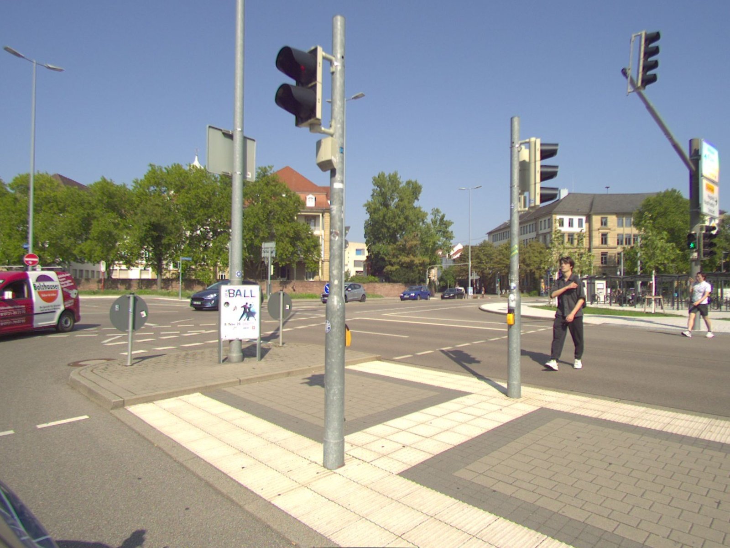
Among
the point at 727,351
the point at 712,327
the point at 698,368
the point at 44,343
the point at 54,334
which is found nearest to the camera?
the point at 698,368

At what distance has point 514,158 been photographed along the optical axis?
19.0 ft

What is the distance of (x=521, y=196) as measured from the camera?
5.76 metres

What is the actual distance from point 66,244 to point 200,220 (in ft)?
62.7

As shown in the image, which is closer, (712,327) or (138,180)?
(712,327)

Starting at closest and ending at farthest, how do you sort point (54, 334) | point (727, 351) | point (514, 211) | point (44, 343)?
point (514, 211) → point (727, 351) → point (44, 343) → point (54, 334)

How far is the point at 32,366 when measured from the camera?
8.03 meters

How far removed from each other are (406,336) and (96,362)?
7208 mm

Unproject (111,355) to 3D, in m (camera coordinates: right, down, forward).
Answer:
(-5.09, 1.60, 9.14)

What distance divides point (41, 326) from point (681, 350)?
15652 mm

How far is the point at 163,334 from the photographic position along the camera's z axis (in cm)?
1298

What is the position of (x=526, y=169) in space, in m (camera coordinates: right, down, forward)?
(2.10, -1.32, 5.91)

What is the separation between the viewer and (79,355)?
9.39 metres

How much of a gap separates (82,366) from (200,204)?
6895 centimetres

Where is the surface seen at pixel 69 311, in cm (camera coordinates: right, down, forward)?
(-868, 107, 1337)

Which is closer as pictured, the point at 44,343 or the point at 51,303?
the point at 44,343

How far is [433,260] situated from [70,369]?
243ft

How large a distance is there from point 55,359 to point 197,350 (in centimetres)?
255

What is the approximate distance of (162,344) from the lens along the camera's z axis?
1101 cm

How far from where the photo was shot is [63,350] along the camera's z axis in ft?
33.1

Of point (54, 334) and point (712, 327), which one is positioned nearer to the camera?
point (54, 334)

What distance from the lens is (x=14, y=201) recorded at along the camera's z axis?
7028 cm

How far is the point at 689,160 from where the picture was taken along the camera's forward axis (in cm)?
1404
